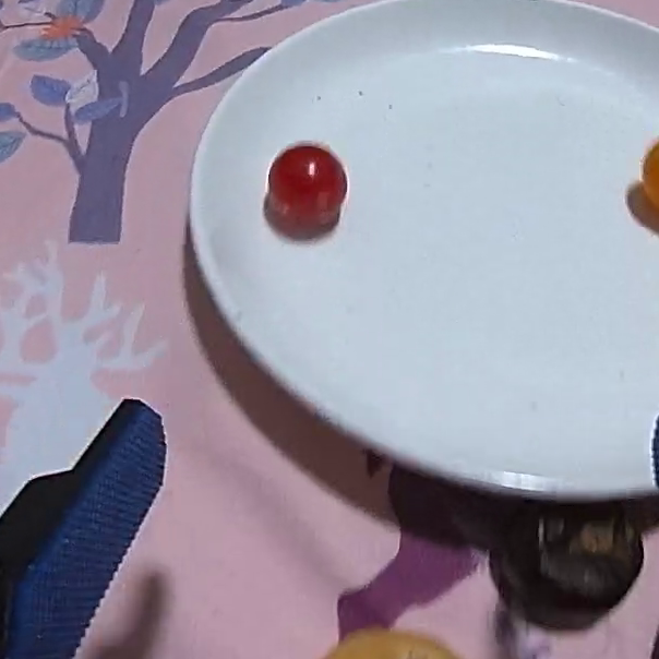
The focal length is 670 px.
Operator: Horizontally in the photo, is the path from the white plate at (x=503, y=343) to the red cherry tomato at (x=303, y=180) to the right or to the left?
Robot: left
Operator: With respect to the picture, does the red cherry tomato at (x=303, y=180) head down or up to reach the white plate at (x=503, y=343)?
Robot: down
Operator: Would you say the red cherry tomato at (x=303, y=180) is narrower than 1cm?
Robot: no
